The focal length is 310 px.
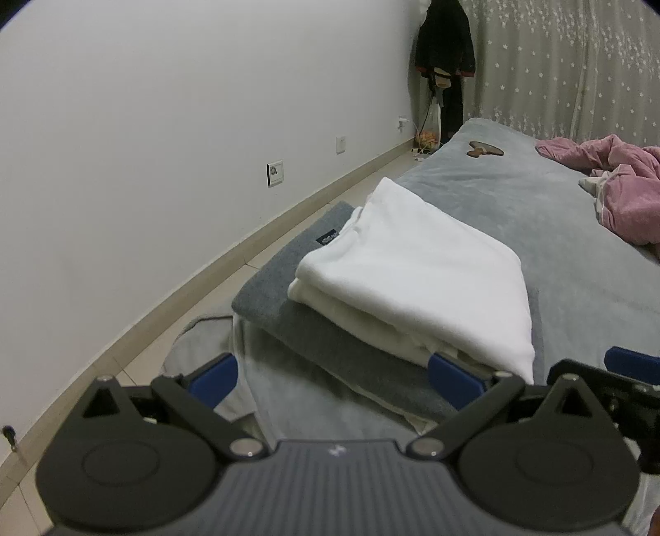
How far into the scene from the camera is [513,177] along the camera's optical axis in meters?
0.69

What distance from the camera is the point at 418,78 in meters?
2.04

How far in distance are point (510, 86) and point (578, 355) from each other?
2468 mm

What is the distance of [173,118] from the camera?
2.248ft

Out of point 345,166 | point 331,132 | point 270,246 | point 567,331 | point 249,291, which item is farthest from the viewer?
point 345,166

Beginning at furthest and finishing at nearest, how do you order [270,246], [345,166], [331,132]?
[345,166], [331,132], [270,246]

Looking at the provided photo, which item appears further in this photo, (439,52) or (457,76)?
(457,76)

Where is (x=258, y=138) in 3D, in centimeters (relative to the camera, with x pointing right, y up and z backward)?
(-29.1, 53.2, -100.6)

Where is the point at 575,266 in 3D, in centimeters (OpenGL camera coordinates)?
(38.4, 3.0, -39.0)

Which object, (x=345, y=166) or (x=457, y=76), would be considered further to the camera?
(x=457, y=76)

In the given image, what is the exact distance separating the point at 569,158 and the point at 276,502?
53.05 inches

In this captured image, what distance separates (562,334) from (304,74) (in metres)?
1.28

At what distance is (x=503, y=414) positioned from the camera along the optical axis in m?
0.07

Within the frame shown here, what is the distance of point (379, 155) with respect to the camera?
1905 mm

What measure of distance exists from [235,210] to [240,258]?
18.7 cm

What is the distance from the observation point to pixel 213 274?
102.5cm

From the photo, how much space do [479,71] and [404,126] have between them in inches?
32.46

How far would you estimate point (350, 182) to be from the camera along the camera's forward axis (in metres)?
1.68

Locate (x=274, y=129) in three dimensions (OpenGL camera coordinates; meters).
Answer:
(-0.243, 0.596, -1.060)

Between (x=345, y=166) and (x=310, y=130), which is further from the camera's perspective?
(x=345, y=166)

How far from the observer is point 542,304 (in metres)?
0.33

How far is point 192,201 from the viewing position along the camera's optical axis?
0.86m

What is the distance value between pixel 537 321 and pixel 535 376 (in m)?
0.07
